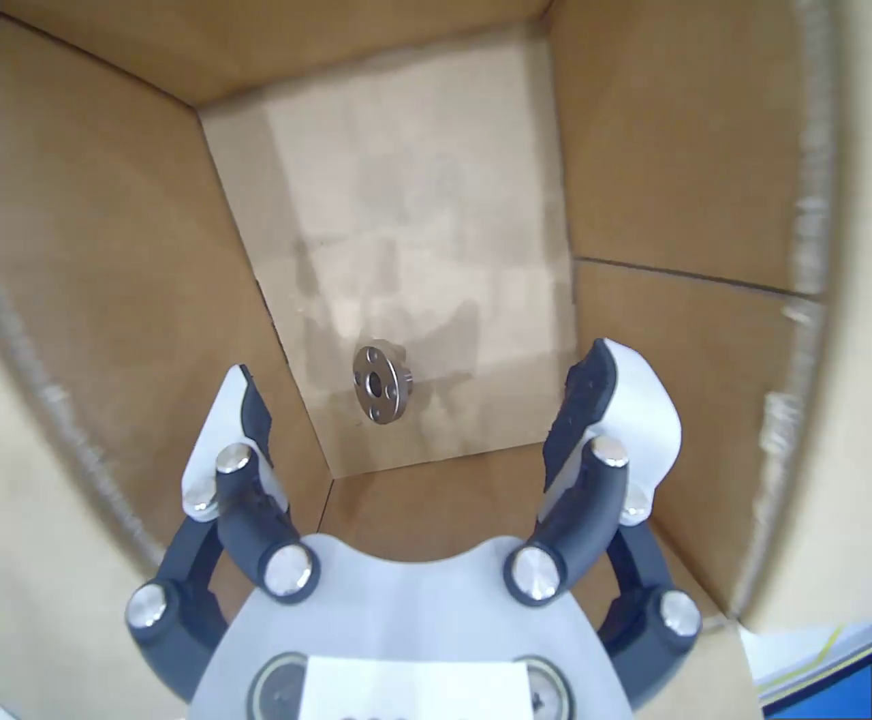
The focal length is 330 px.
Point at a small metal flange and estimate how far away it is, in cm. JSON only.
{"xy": [383, 378], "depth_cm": 22.2}
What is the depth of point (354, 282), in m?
0.226
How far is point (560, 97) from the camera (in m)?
0.181
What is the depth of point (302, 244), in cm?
21.7
